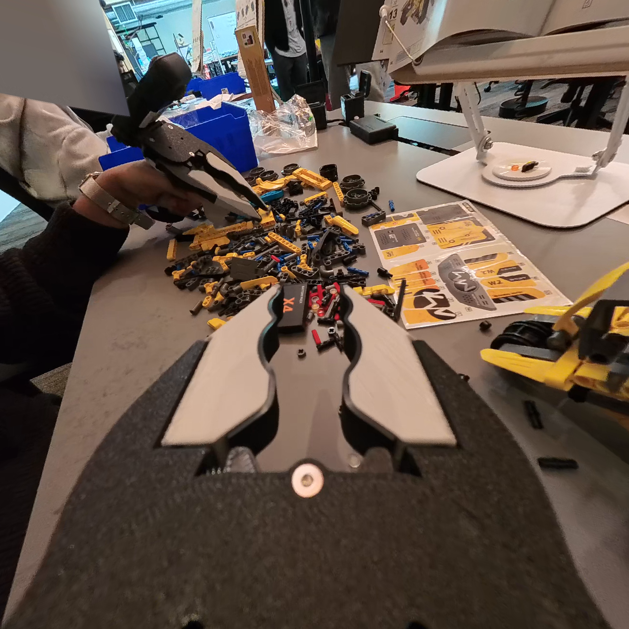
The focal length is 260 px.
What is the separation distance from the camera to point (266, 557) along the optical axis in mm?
43

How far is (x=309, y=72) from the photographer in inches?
57.37

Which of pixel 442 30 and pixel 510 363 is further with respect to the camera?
pixel 442 30

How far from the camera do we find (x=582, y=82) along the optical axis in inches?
61.41

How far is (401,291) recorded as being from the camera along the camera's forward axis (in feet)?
0.801

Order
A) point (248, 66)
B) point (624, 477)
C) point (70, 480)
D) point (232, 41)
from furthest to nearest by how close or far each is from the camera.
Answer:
point (232, 41)
point (248, 66)
point (70, 480)
point (624, 477)

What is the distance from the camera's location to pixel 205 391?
2.98 inches

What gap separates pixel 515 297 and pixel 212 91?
7.393 feet

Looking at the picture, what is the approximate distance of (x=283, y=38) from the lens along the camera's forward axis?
1.422 m

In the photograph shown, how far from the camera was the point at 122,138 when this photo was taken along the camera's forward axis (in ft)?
1.036

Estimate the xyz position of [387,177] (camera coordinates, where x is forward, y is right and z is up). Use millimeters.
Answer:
(426, 117, 221)

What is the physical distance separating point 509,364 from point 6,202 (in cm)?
536.9

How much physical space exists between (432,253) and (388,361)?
23.2cm

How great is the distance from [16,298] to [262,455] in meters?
0.407

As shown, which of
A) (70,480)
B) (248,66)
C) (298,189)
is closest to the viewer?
(70,480)

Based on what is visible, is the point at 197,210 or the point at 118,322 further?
the point at 197,210

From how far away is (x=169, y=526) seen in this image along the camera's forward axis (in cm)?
4.6

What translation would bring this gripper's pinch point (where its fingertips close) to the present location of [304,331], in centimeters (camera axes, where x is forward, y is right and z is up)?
(8.7, -0.9, -3.0)

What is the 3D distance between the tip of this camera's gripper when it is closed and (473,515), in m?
0.120

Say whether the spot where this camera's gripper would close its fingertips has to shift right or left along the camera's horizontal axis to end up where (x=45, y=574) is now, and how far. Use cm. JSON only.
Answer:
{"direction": "left", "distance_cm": 4.4}

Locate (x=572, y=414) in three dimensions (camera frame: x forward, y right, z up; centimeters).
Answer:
(15.7, 15.3, -5.9)

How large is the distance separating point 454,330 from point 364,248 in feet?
0.434

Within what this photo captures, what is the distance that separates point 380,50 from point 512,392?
40.1 centimetres

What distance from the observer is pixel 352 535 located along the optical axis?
45 mm

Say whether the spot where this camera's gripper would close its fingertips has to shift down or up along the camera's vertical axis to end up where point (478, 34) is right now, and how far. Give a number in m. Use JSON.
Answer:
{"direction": "up", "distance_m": 0.235}

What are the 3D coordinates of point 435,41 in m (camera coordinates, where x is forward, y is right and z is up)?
(0.240, 0.110, 0.248)
